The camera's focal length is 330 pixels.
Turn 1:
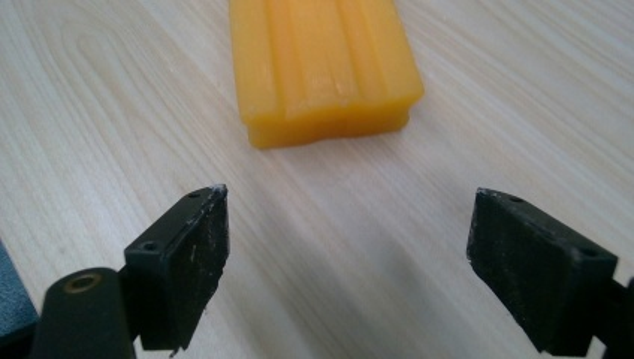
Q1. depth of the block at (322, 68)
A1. 12.8 cm

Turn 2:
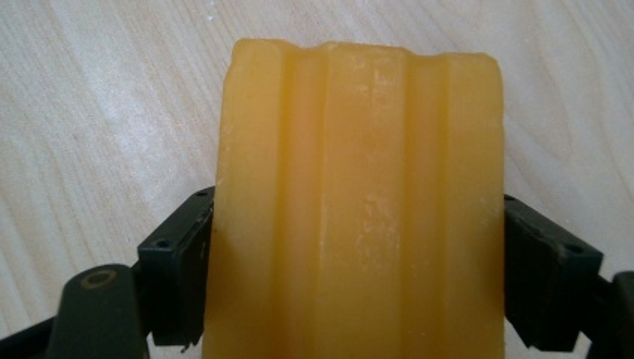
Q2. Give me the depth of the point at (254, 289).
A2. 7.3 cm

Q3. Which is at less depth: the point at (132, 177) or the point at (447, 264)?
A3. the point at (447, 264)

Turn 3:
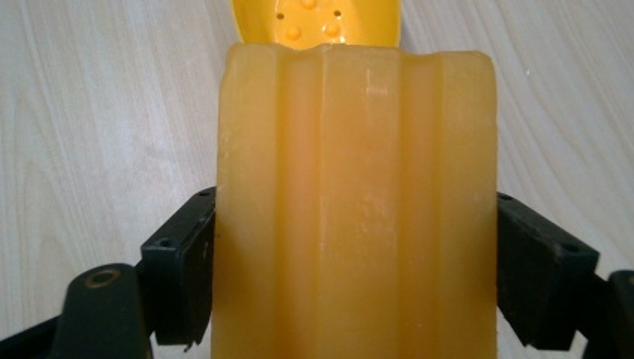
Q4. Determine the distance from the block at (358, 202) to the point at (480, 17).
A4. 20.6 cm

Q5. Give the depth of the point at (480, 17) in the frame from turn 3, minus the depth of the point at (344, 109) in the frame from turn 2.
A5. 13.9 cm

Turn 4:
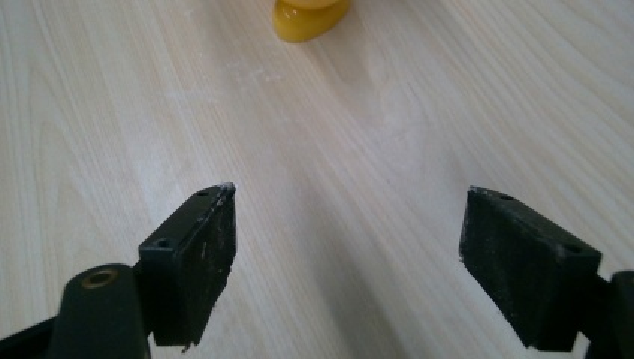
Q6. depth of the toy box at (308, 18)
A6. 17.6 cm

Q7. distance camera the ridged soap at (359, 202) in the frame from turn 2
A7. 7.3 cm

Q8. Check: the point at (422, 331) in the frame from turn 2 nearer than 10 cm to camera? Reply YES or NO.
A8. YES

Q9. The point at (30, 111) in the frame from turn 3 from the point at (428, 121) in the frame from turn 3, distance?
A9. 22.7 cm

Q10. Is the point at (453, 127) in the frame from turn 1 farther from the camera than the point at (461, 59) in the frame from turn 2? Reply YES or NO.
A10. YES

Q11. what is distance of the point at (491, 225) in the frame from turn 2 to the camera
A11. 7.6 cm

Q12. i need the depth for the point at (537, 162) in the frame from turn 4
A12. 16.6 cm

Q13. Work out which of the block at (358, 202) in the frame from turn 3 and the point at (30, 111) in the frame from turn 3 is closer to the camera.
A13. the block at (358, 202) in the frame from turn 3

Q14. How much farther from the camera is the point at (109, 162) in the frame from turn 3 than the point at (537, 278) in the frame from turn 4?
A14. 11.8 cm

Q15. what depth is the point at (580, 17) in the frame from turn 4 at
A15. 19.0 cm

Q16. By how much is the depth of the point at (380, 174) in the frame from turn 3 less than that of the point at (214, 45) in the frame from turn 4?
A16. 12.3 cm

